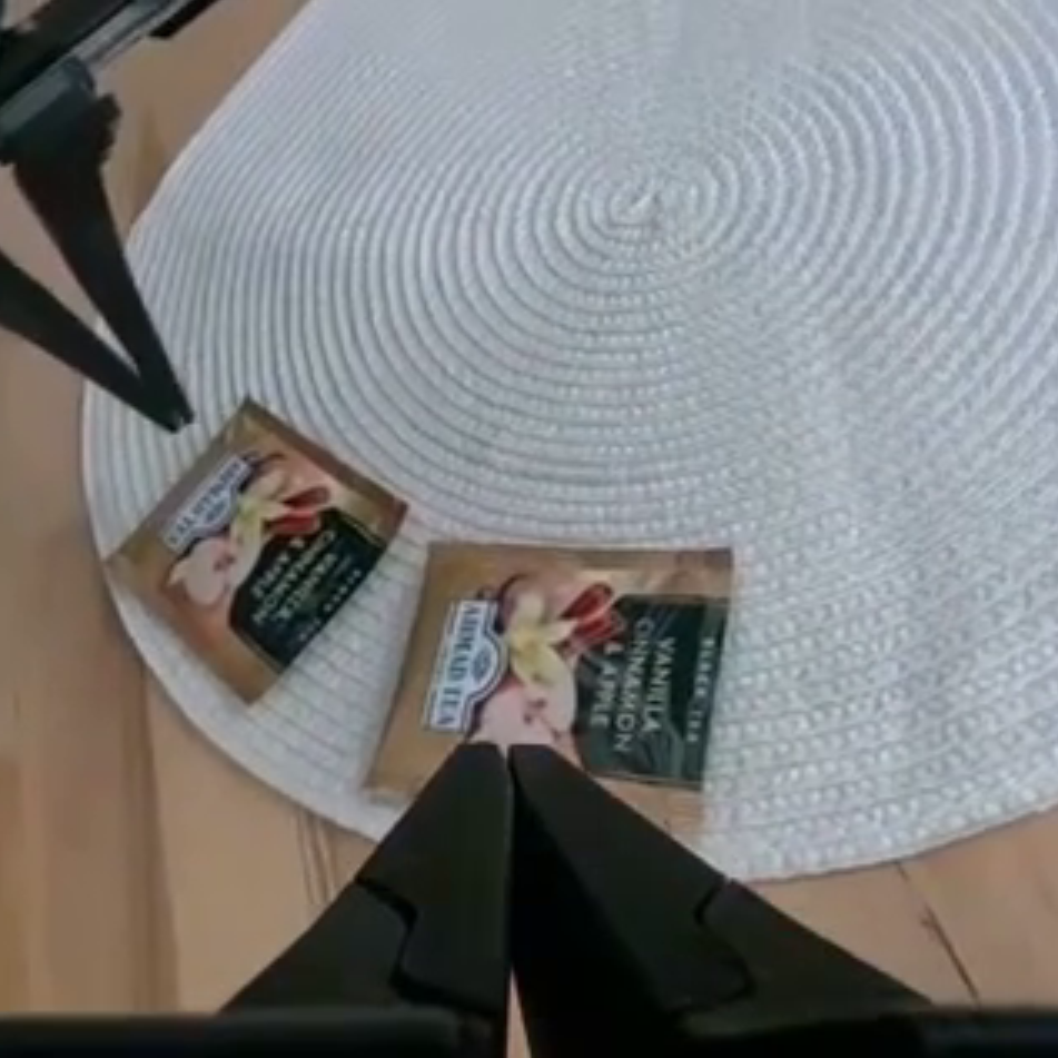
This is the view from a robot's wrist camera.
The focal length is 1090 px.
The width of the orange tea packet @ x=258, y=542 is 6.3 cm.
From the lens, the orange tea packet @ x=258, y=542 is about 29.0 cm away.
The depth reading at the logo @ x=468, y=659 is 25.3 cm.
